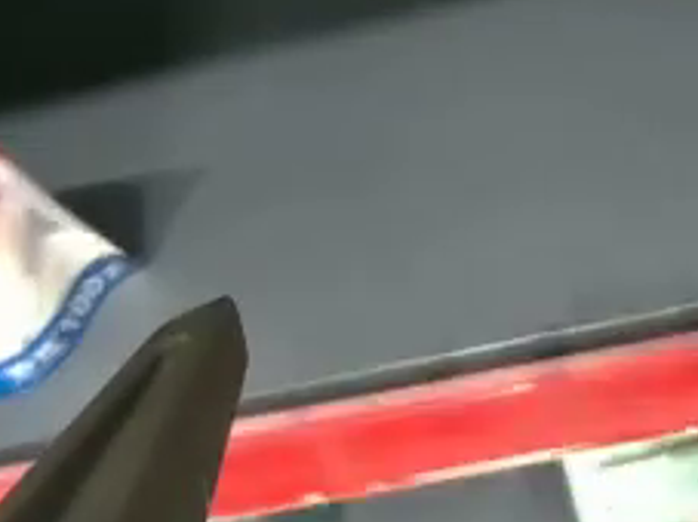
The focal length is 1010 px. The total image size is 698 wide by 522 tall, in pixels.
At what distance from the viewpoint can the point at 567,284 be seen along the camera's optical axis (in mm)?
313

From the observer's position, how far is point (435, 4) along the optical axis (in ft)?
1.234

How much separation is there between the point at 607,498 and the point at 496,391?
337mm

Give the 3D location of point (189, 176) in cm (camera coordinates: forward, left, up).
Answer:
(37.8, 5.2, 2.9)

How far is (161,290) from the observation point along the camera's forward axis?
0.361 metres

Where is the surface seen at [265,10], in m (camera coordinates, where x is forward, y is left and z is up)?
(0.400, 0.027, 0.091)

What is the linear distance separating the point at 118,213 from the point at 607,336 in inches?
7.08

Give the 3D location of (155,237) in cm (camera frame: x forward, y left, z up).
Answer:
(37.2, 6.3, 0.7)

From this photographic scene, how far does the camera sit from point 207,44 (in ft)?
1.318

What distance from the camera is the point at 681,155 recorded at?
0.320m

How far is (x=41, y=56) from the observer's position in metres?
0.428

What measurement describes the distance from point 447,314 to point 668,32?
0.409 feet

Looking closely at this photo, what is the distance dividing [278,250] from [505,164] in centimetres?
8.1

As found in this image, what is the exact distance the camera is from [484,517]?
667 mm

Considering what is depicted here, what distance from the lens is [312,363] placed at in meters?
0.329

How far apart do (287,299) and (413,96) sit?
0.275 ft

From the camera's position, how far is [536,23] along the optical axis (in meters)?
0.360
